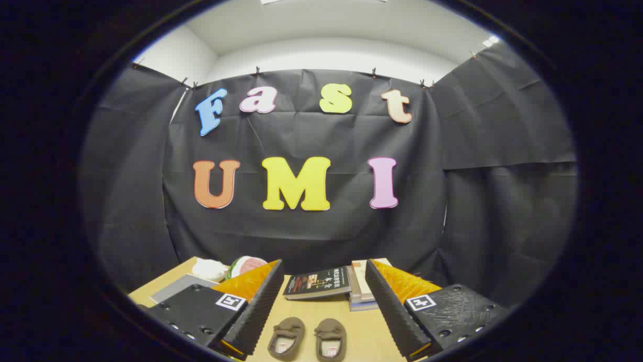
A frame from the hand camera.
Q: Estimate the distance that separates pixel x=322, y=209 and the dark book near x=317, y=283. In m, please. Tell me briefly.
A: The actual distance between pixel x=322, y=209 and the dark book near x=317, y=283 is close to 0.422 metres.
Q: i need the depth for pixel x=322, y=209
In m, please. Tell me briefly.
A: Pixel x=322, y=209 sits 0.846 metres from the camera.
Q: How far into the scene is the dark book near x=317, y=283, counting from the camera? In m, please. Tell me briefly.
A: Looking through the camera, the dark book near x=317, y=283 is about 0.541 metres away.
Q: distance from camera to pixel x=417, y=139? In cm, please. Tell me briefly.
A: The z-distance from the camera to pixel x=417, y=139 is 86.6 centimetres.
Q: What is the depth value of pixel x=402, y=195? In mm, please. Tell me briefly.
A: Pixel x=402, y=195 sits 851 millimetres from the camera.
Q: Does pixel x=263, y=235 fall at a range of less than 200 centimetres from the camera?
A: Yes.
